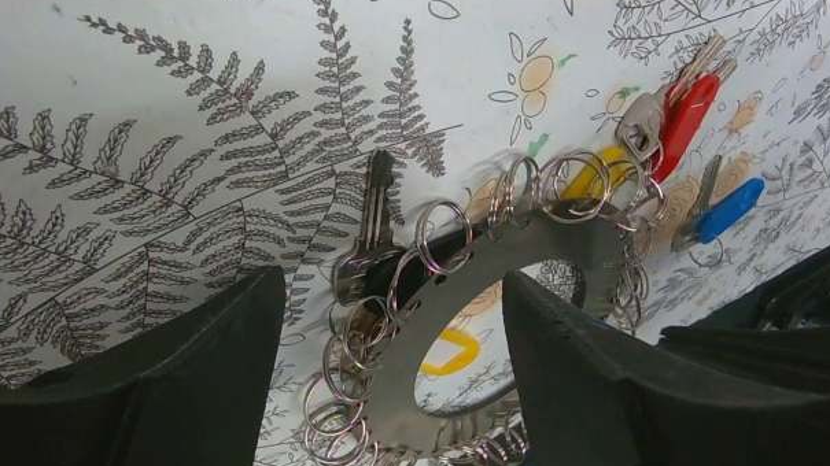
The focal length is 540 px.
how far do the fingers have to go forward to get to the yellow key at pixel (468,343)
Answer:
0.018 m
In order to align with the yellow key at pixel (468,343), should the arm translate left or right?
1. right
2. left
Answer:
1
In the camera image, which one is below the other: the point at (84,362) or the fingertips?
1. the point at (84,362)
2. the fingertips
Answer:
1
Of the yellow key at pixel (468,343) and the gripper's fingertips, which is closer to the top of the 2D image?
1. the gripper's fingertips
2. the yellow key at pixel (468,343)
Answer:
1
